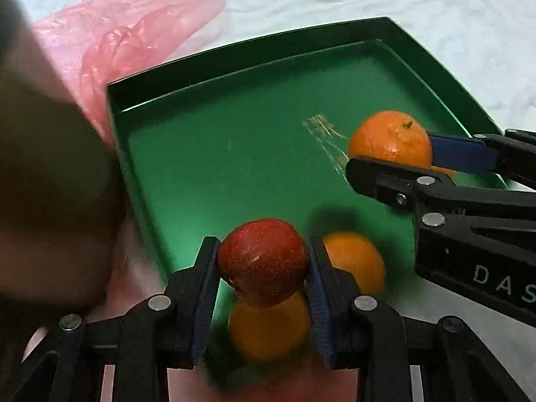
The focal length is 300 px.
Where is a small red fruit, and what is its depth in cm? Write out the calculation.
Pixel: (262, 258)
Edges: (232, 286), (298, 233)
Size in the image = √((298 − 232)² + (286 − 233)²) = 85 px
Physical size ≈ 3.1 cm
Distance = focal length × physical size ÷ size in the image = 300 × 3.1 ÷ 85 = 10.9 cm
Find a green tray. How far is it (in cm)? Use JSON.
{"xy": [235, 134], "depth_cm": 22.5}
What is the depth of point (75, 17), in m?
0.281
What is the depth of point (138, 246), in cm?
16.1
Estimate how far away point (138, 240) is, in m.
0.163
